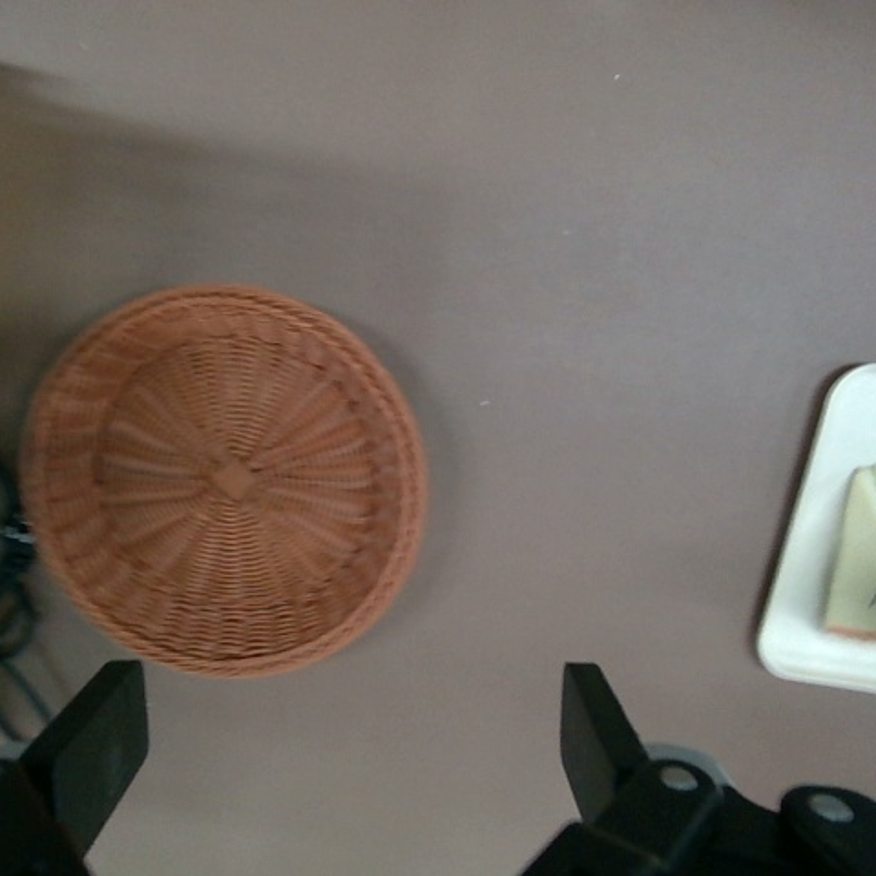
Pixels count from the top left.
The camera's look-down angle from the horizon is 79°.
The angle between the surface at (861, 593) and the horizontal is 13°.
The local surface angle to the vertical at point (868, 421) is 89°.
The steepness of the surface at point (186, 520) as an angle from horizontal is 3°.
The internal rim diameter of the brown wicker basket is 10.8 inches.
